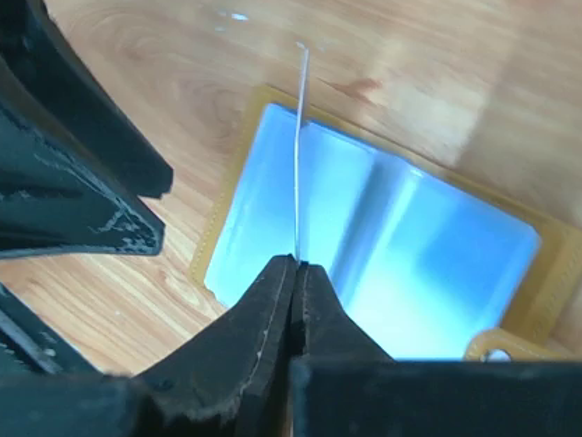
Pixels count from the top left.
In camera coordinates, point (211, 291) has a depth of 303 mm.
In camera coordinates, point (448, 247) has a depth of 219 mm.
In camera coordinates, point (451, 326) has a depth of 218 mm.
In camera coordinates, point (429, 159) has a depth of 239 mm.
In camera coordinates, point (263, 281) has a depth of 130 mm.
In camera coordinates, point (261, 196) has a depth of 270 mm.
